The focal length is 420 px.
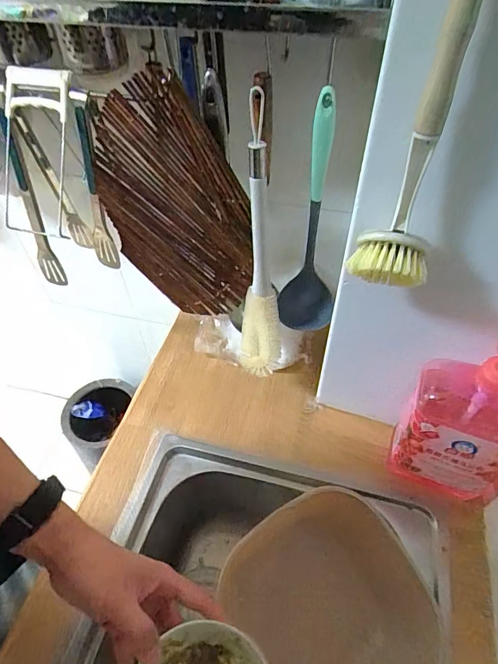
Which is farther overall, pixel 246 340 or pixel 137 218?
pixel 246 340

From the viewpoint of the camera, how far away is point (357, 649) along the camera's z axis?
512 mm

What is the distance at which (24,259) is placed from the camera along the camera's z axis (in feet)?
3.566

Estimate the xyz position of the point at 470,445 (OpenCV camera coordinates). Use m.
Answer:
(0.260, 0.132, 0.495)

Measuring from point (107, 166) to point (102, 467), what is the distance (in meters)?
0.430

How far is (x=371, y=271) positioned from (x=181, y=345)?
47.7cm

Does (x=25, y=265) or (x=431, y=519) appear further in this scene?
(x=25, y=265)

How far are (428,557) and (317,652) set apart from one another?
184mm

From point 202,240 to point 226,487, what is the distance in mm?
377

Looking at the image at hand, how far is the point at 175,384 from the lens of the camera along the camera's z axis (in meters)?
0.743

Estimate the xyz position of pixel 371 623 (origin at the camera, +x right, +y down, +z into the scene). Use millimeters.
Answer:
(153, 363, 525)

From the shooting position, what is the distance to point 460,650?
0.499 m

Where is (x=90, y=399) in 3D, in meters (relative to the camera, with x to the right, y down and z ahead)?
(-0.464, 0.197, 1.233)

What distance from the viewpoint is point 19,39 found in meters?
0.492

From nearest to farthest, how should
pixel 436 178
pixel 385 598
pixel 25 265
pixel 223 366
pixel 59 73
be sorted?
pixel 436 178 < pixel 59 73 < pixel 385 598 < pixel 223 366 < pixel 25 265

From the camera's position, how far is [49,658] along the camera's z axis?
1.639 ft

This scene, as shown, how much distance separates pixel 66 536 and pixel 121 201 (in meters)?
0.386

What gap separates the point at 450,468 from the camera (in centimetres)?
53.9

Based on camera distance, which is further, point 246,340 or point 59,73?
point 246,340

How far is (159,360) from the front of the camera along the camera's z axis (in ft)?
2.548

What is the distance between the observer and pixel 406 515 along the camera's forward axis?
58.6cm

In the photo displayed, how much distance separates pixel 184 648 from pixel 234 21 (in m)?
0.577

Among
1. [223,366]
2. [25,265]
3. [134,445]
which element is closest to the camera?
[134,445]
